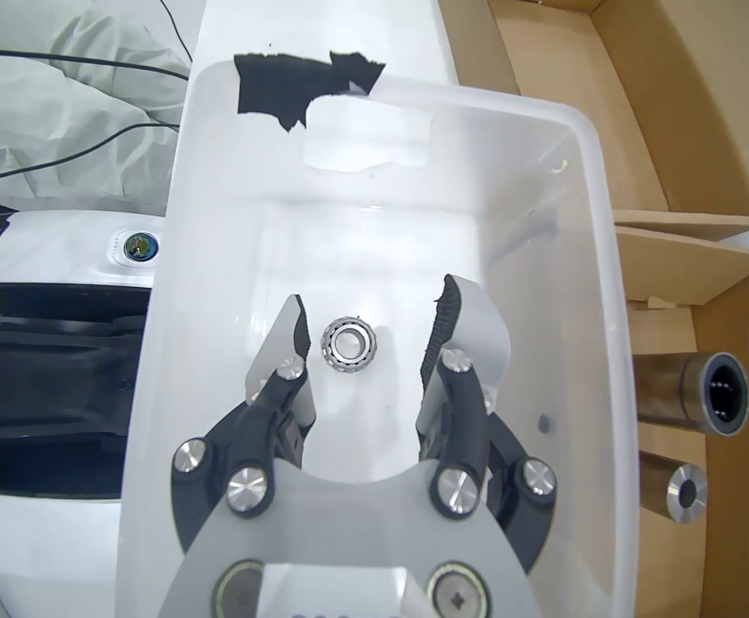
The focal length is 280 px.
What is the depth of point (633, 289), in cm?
20.0
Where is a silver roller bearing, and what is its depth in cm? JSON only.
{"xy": [349, 342], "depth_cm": 19.3}
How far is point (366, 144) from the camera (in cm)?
16.1
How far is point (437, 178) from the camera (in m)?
0.19
